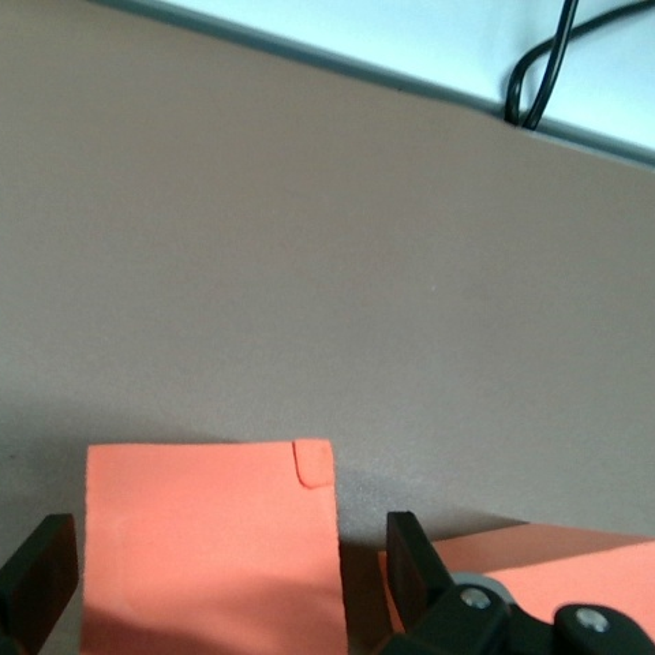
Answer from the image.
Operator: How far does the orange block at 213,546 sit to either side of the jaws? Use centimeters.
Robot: Roughly 0.2 centimeters left for the orange block at 213,546.
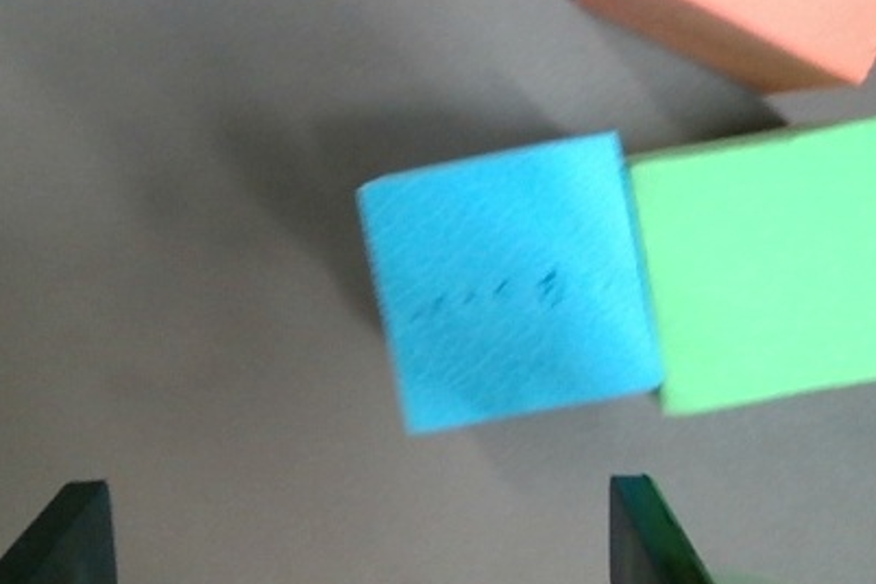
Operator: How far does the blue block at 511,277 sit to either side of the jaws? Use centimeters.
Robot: Roughly 3.1 centimeters right for the blue block at 511,277.
